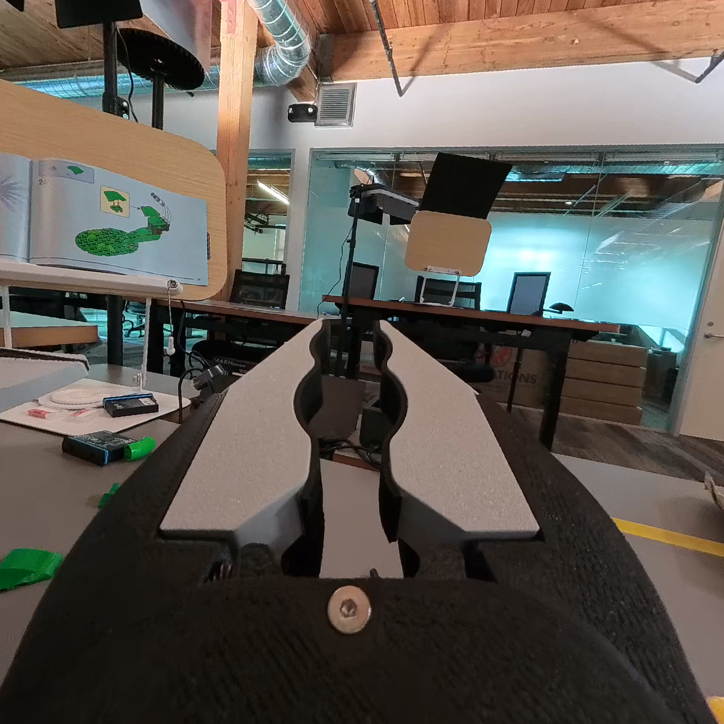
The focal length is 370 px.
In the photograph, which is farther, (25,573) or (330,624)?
(25,573)

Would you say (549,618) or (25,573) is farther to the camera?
(25,573)

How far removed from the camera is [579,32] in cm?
305.6

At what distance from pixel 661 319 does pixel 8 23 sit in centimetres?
705.2

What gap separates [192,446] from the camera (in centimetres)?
8.0

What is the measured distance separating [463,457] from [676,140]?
4.35m

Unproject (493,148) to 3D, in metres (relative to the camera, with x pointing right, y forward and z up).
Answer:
(1.225, 3.448, 2.007)

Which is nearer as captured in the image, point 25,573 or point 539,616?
point 539,616

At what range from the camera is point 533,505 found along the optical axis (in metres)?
0.07

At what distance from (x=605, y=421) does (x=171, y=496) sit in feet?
13.66

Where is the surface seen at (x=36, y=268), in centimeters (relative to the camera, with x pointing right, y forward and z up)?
(-35.4, 38.4, 10.1)

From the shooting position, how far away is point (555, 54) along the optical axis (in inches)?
123.04

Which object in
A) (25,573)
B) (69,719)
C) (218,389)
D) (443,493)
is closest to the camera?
(69,719)

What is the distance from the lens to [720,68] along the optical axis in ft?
9.65

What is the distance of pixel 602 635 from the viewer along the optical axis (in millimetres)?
52

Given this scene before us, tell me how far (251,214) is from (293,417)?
4968 millimetres

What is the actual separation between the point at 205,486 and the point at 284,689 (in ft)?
0.12

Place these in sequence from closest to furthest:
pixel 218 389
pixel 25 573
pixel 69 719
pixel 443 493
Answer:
pixel 69 719 < pixel 443 493 < pixel 25 573 < pixel 218 389

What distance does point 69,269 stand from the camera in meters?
0.41

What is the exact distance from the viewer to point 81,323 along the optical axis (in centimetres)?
65.5

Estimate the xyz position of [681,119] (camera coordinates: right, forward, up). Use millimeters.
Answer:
(2599, 3039, 1983)

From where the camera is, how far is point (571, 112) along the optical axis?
3.22 metres

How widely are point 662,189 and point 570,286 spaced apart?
3.458ft
